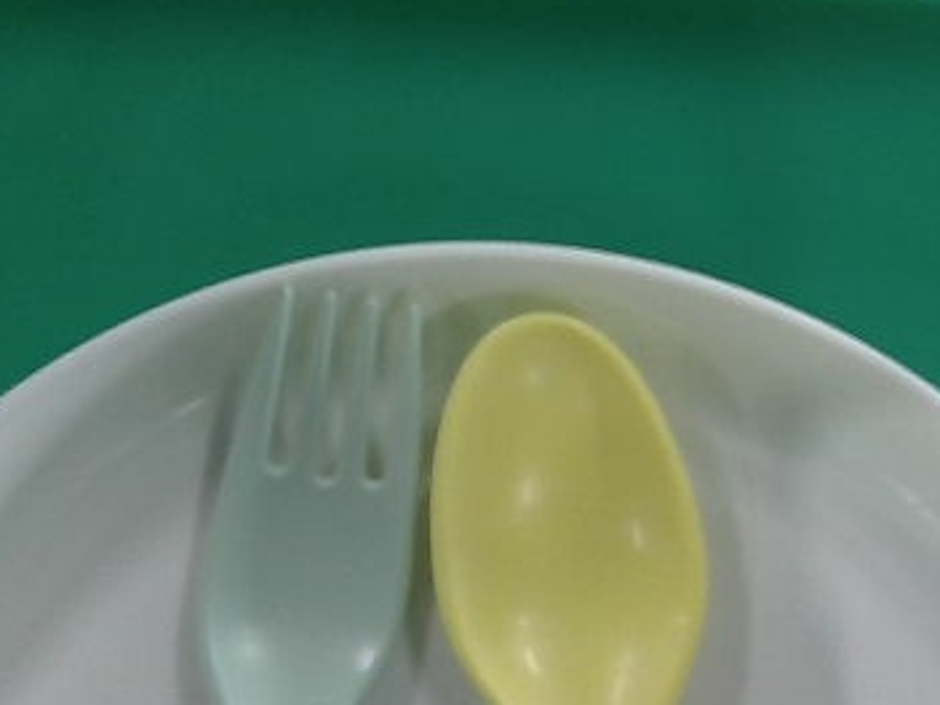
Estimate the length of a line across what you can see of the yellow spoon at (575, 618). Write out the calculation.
Actual size ≈ 3.2 cm
Opposite edges: (444, 618), (700, 618)
Apparent size = 700 - 444 = 256 px
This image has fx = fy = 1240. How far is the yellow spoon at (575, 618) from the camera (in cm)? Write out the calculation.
Distance = focal length × actual size / apparent size = 1240 × 3.2 / 256 = 15.5 cm
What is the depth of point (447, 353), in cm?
15.7
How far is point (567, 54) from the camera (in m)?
0.17
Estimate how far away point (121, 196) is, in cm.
17.2
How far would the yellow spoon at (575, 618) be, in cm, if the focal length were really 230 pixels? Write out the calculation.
Distance = focal length × actual size / apparent size = 230 × 3.2 / 256 = 2.9 cm
